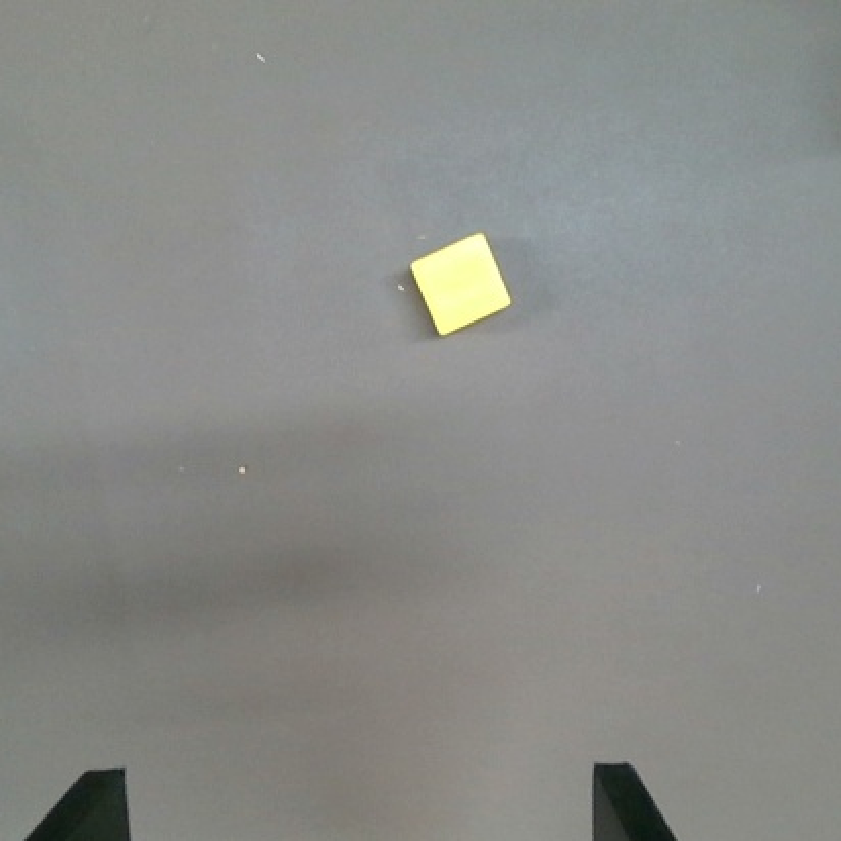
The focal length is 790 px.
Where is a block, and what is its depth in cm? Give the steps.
Location: (460, 280)
Edge pixels: (445, 247), (477, 319)
Size in the image = sqrt((477 - 445)**2 + (319 - 247)**2) = 79 px
Actual size ~ 4.9 cm
Distance = focal length * actual size / size in the image = 790 * 4.9 / 79 = 49.0 cm
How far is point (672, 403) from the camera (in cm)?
55.6
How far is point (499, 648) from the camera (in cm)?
60.2
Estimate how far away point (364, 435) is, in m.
0.57
